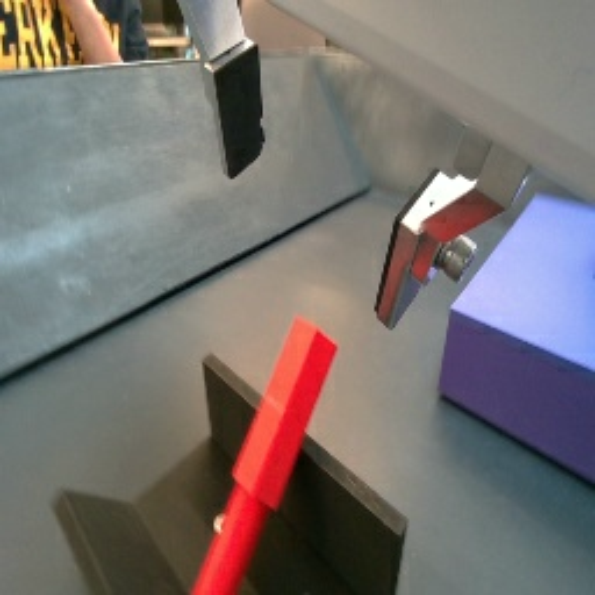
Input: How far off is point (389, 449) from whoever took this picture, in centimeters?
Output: Close to 21.9 centimeters.
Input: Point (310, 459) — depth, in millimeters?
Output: Looks like 152 millimeters.
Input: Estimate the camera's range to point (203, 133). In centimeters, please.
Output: About 42.8 centimeters from the camera.
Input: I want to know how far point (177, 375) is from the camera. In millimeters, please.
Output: Around 269 millimeters.
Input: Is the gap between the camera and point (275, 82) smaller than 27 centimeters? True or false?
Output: false
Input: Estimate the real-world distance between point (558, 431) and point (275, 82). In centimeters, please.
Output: 47.3 centimeters or so.
